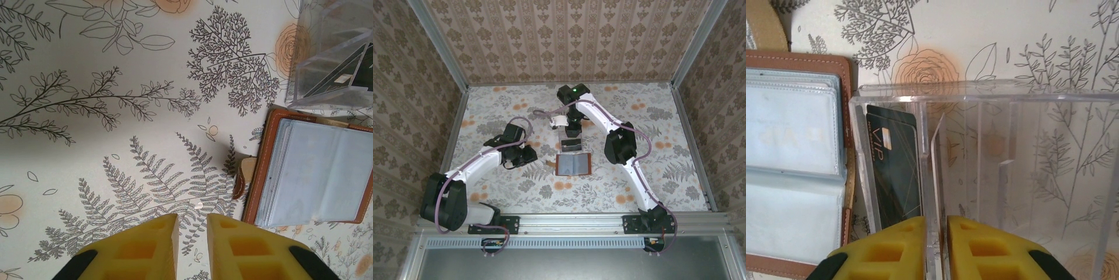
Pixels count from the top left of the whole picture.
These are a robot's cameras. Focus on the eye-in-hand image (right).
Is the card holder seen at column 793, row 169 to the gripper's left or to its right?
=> left
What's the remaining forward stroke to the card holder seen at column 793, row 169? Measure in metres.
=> Still 0.059 m.
